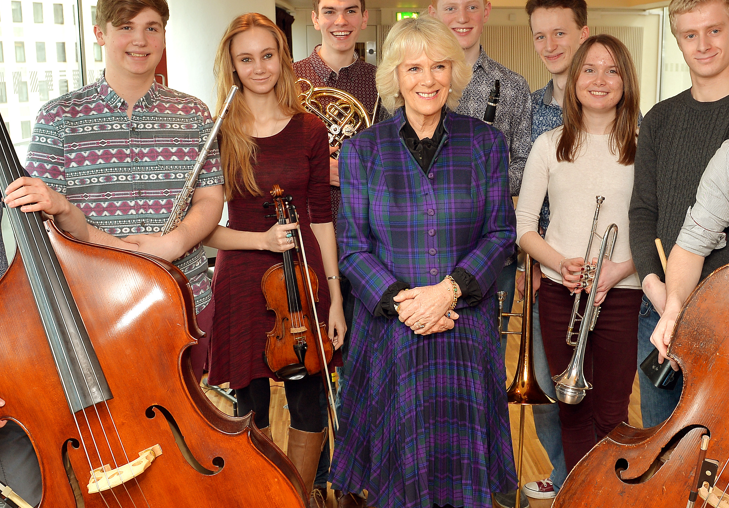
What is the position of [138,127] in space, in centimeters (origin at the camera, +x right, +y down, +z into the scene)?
(-65, -36, 256)

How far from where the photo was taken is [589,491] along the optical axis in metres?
1.98

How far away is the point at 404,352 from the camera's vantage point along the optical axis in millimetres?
2308

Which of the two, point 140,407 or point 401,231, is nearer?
point 140,407

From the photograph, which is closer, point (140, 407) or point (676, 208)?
point (140, 407)

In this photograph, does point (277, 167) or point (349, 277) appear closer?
point (349, 277)

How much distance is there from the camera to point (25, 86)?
189 inches

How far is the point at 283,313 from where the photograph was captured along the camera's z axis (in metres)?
2.77

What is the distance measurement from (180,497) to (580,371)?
131 centimetres

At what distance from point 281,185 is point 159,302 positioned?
0.90m

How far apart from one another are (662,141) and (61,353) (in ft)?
5.81

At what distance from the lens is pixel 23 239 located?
2.00 meters

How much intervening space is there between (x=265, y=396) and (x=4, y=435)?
866 mm

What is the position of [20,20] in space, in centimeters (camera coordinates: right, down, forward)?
(-180, -122, 470)

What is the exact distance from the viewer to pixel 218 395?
463cm

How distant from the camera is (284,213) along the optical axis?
2738 millimetres

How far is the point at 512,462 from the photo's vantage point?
2.39 metres

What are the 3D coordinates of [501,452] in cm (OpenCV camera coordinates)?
(39, 56, 236)

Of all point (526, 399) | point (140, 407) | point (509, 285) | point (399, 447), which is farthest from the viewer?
point (509, 285)

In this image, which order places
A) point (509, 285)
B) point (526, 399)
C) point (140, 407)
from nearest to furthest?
point (140, 407), point (526, 399), point (509, 285)

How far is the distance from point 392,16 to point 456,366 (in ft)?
39.7

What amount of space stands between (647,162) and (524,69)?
1364 centimetres

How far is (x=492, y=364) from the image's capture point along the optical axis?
7.74 ft
